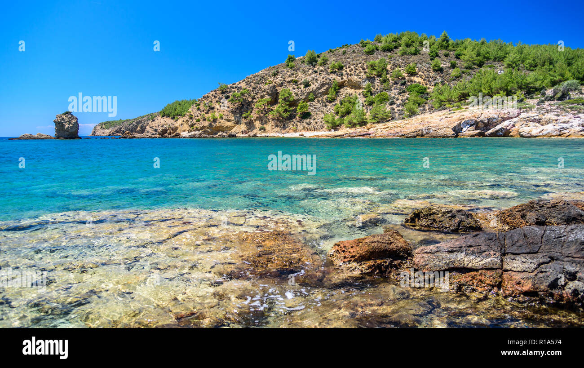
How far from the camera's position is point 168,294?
3902 millimetres

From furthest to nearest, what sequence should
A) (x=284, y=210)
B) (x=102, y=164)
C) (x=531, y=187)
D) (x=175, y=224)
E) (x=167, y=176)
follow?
1. (x=102, y=164)
2. (x=167, y=176)
3. (x=531, y=187)
4. (x=284, y=210)
5. (x=175, y=224)

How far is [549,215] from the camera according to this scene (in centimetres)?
568

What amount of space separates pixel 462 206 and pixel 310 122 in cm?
7303

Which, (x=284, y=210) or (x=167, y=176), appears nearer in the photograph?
(x=284, y=210)

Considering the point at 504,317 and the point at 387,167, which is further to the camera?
the point at 387,167

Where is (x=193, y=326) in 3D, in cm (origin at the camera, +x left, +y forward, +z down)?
(117, 320, 170)

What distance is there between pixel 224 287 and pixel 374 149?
30.7 metres

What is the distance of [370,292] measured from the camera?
3.93 metres

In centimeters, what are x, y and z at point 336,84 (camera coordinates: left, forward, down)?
(-1295, 7838, -2905)

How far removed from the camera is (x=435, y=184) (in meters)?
11.9

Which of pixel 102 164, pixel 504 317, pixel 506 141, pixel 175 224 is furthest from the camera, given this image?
pixel 506 141

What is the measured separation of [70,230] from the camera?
6.64 m

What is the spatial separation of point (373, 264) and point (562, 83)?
64268mm

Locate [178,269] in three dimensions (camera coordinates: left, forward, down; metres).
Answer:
(1.98, 4.66, 1.49)

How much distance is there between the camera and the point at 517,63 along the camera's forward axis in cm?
6344

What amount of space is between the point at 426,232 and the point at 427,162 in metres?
15.0

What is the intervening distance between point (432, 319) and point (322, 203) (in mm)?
6001

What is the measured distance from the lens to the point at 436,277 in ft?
13.5

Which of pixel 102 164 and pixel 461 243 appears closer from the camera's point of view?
pixel 461 243

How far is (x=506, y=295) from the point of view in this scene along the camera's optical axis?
3582mm

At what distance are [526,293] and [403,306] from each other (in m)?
1.61

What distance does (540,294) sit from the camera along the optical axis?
342 cm
